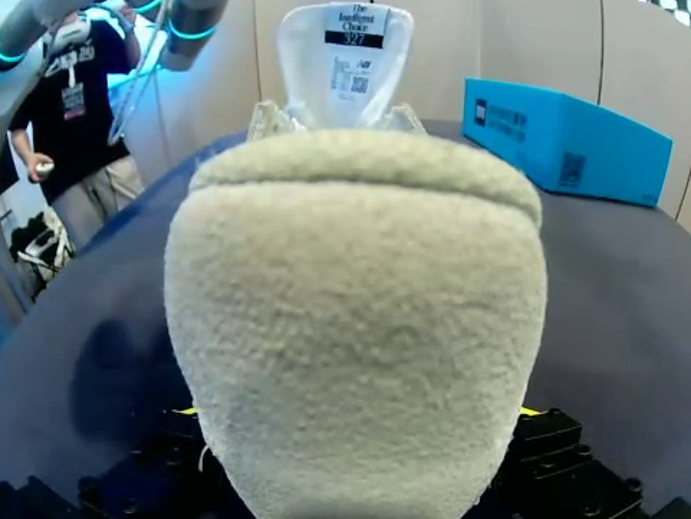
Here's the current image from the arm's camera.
The range from the camera to the surface at (558, 224) is 263 mm.
Between the surface at (592, 229) and the tongue @ (345, 49), the one that comes first in depth is the tongue @ (345, 49).
Looking at the surface at (471, 460) and the surface at (145, 75), the one further back is the surface at (145, 75).
The surface at (114, 374) has a depth from the camera of 142 mm.
Measured in 3D, the distance from the tongue @ (345, 49) to the surface at (471, 460) is 182 mm.
